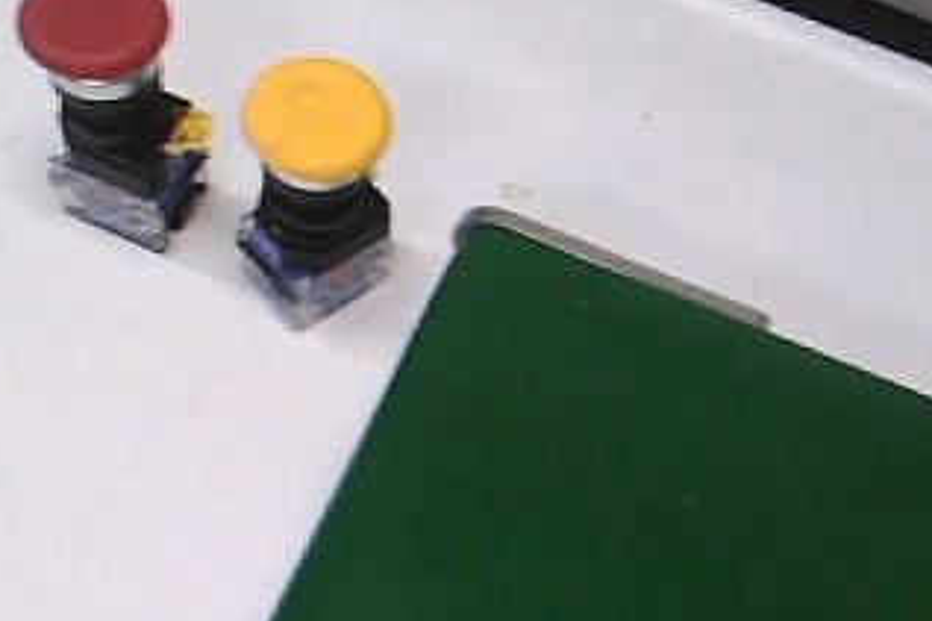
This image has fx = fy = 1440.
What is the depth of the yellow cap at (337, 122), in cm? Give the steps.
Actual size ≈ 3.7 cm
Endpoints: (242, 122), (389, 122)
Size in pixels = 389 - 242 = 147 px
Depth = focal length × actual size / size in pixels = 1440 × 3.7 / 147 = 36.2 cm
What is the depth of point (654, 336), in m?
0.350
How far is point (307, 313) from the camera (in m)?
0.415
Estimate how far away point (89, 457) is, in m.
0.396
